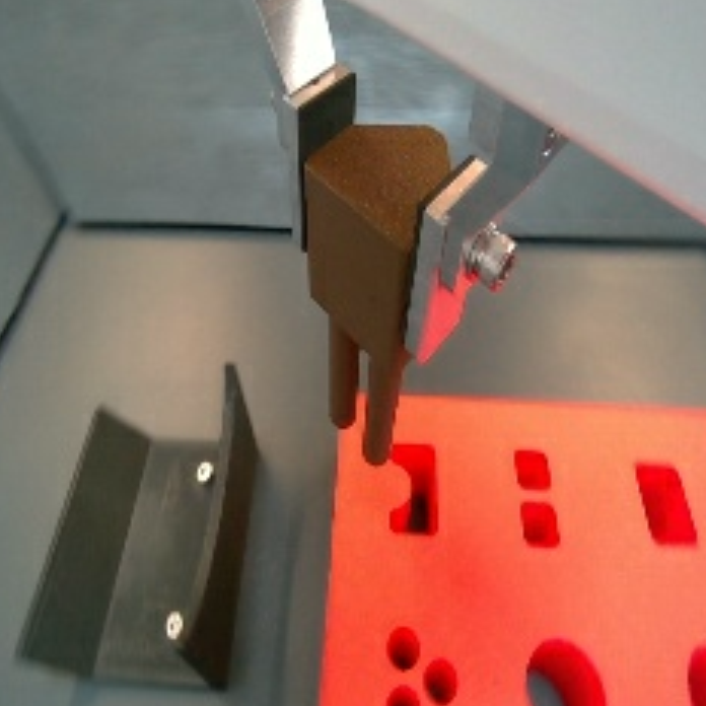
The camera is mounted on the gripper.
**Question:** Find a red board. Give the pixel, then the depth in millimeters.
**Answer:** x=616, y=601, 236 mm

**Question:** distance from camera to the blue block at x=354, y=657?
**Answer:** I don't see any blue block in this image.

